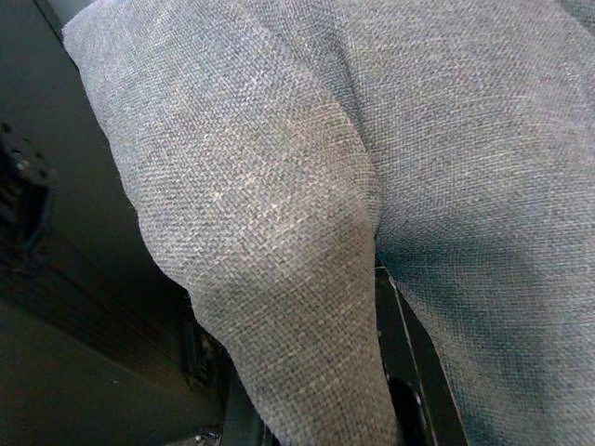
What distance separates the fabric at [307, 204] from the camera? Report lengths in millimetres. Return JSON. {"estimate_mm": 59}
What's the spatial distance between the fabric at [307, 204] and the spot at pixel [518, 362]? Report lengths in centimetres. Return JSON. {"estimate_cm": 5.5}
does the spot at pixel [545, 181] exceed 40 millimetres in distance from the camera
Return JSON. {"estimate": true}
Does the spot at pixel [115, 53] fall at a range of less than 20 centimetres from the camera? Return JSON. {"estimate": true}
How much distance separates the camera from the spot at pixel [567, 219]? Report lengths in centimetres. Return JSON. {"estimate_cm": 6.9}
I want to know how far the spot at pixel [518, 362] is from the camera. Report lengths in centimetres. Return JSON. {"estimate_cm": 7.5}
